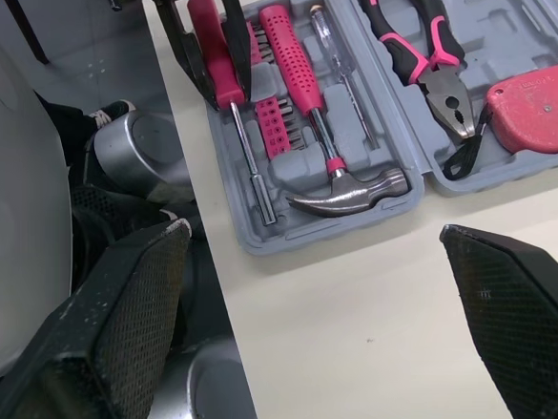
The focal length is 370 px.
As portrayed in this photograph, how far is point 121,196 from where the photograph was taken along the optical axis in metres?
0.31

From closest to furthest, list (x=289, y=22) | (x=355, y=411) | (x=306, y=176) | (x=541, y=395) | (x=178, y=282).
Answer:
1. (x=541, y=395)
2. (x=178, y=282)
3. (x=355, y=411)
4. (x=306, y=176)
5. (x=289, y=22)

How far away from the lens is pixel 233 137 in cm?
26.4

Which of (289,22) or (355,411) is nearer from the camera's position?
(355,411)

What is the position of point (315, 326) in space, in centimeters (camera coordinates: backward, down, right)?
(-22.4, 7.1, 2.2)

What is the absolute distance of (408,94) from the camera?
24.8 centimetres

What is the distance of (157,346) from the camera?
0.08 meters

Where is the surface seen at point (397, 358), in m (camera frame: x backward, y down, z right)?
(-0.211, 0.086, 0.068)

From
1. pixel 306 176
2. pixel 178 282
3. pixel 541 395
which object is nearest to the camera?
pixel 541 395

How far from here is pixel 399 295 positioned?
0.726 feet

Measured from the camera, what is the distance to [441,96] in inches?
9.56

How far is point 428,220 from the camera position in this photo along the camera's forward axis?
0.23 metres

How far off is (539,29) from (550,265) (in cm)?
26.1

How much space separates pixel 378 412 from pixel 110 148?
30.6 cm

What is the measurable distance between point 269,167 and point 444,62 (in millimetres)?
140

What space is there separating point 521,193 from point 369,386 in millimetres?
152

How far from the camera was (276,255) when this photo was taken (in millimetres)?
241

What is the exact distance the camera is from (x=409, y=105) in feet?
0.81

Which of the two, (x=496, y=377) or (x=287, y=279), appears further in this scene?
(x=287, y=279)

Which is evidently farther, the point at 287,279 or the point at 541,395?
the point at 287,279

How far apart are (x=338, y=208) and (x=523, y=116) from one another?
129mm

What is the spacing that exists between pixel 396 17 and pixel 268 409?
11.26 inches

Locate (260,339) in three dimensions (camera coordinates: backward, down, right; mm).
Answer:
(-227, 79, -11)
